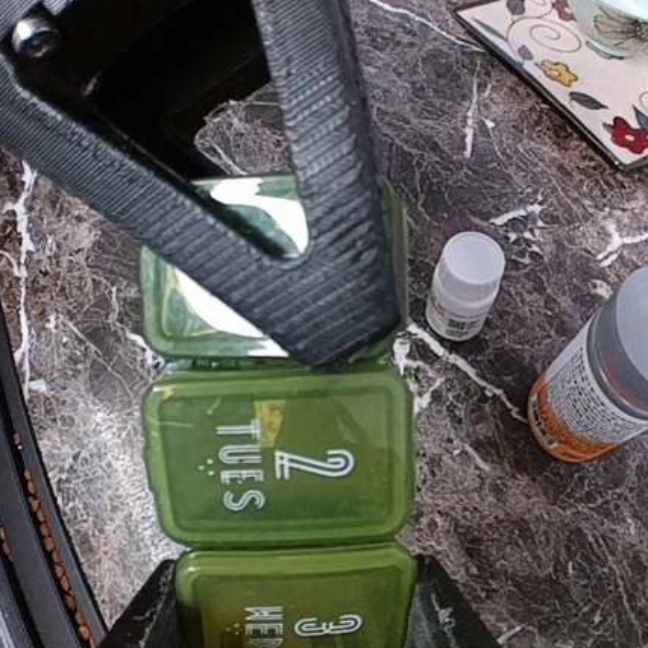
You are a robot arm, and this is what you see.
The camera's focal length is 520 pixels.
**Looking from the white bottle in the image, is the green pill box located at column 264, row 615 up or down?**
down

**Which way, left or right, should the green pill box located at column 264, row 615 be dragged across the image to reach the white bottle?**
right

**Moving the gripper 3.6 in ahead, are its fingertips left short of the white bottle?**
yes

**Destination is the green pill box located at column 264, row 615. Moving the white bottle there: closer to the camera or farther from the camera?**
closer

